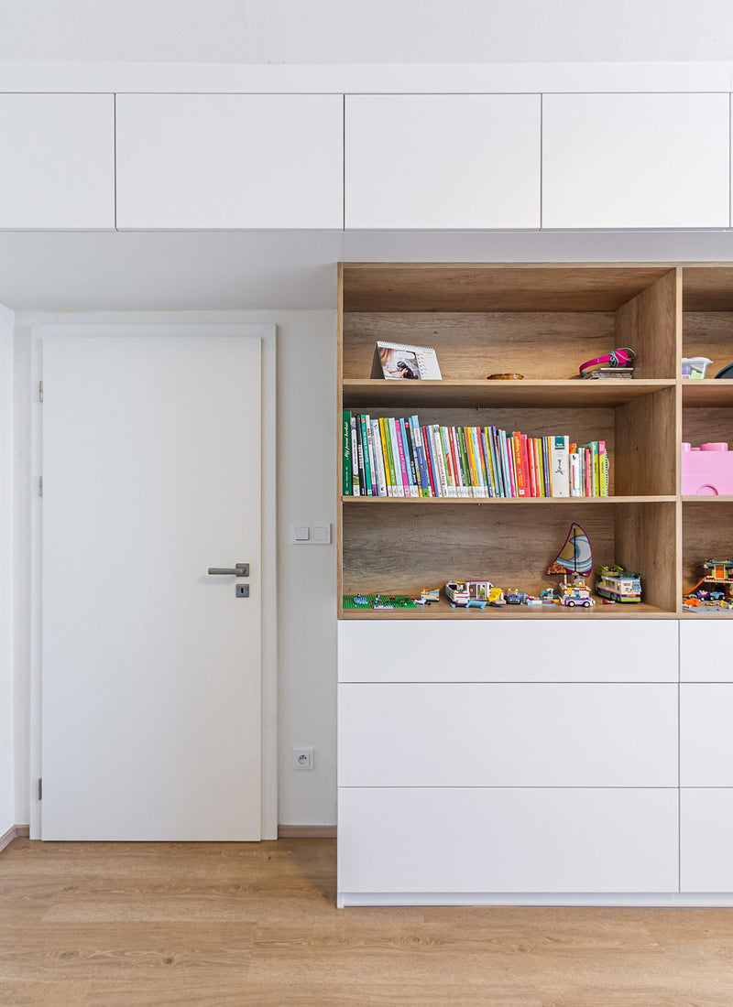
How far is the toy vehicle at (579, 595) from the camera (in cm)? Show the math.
Endpoints: (560, 599), (593, 599)
Real size ≈ 11.1 cm
Apparent size = 593 - 560 = 33 px
Focal length ≈ 660 px
Distance from the camera = focal length * real size / apparent size = 660 * 11.1 / 33 = 222.0 cm
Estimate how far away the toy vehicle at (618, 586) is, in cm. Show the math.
Endpoints: (596, 584), (641, 584)
Real size ≈ 15.3 cm
Apparent size = 641 - 596 = 45 px
Distance from the camera = focal length * real size / apparent size = 660 * 15.3 / 45 = 224.4 cm
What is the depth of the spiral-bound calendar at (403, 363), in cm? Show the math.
Endpoints: (373, 361), (440, 369)
Real size ≈ 21.5 cm
Apparent size = sqrt((440 - 373)^2 + (369 - 361)^2) = 67 px
Distance from the camera = focal length * real size / apparent size = 660 * 21.5 / 67 = 211.8 cm
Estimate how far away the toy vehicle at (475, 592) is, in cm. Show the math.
Endpoints: (445, 594), (503, 593)
Real size ≈ 19.5 cm
Apparent size = sqrt((503 - 445)^2 + (594 - 593)^2) = 58 px
Distance from the camera = focal length * real size / apparent size = 660 * 19.5 / 58 = 221.9 cm
